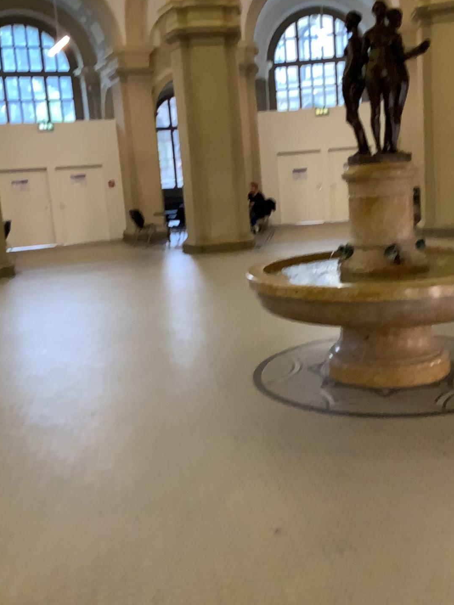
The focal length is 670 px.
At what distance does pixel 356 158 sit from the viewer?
458 centimetres

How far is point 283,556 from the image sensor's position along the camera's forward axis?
2675 mm

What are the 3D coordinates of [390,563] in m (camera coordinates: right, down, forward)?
(0.62, 0.99, 2.57)

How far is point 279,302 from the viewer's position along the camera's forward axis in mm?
4298

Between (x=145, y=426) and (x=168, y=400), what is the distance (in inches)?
18.3

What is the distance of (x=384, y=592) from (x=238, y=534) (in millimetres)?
689

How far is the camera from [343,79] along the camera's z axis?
4653 mm

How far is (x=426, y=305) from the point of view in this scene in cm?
387

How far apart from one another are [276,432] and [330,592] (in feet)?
4.99

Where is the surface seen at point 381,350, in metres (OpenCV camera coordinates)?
(1.06, 0.33, 4.59)

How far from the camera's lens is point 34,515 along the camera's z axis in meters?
3.19

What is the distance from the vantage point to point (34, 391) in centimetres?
498

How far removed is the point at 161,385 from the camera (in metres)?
4.98

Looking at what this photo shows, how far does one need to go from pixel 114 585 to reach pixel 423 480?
149cm

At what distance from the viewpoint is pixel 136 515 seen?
3.10 m

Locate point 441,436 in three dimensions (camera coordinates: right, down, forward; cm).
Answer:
(118, 73, 369)
